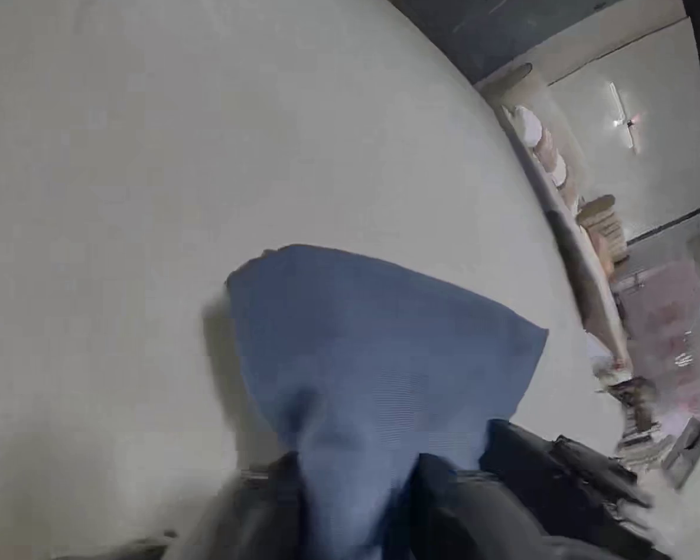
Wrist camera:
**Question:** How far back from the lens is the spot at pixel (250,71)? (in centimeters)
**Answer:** 19.5cm.

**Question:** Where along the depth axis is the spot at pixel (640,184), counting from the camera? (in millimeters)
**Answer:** 3273mm.

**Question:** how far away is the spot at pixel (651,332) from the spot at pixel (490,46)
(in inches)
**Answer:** 256.2in.

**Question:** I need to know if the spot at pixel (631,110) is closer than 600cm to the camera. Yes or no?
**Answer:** Yes.

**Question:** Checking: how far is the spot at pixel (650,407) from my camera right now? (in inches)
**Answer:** 186.5in.

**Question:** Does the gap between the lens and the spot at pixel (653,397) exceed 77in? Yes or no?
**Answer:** Yes.

